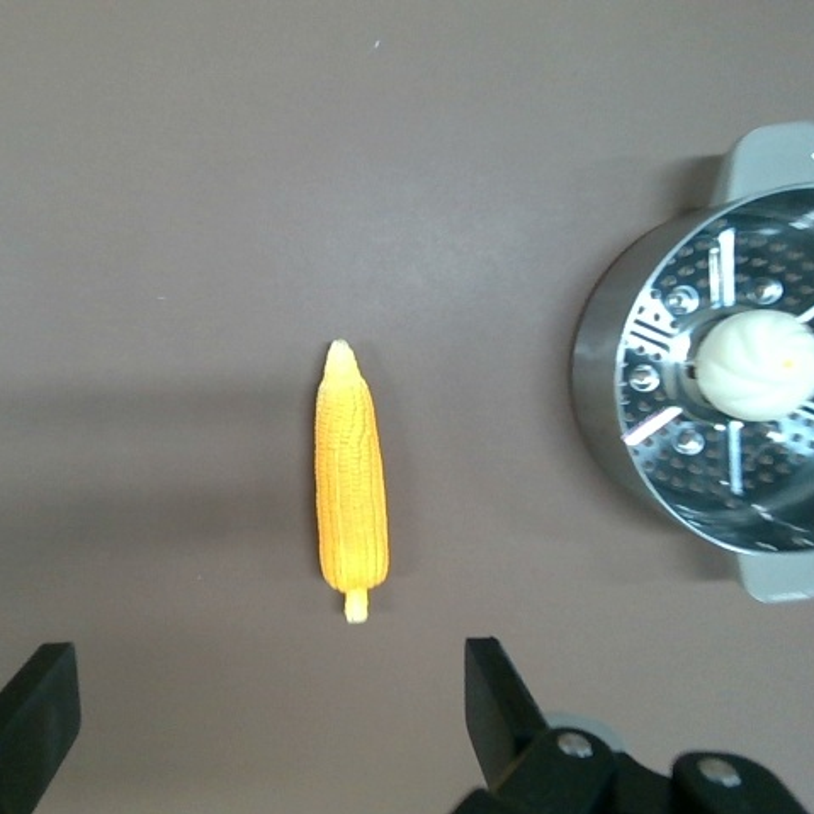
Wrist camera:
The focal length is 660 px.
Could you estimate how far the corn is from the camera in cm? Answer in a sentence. In camera coordinates, the corn has a depth of 45.6 cm.
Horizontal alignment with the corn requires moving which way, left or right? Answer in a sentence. To bring the tool in line with the corn, nudge it right.
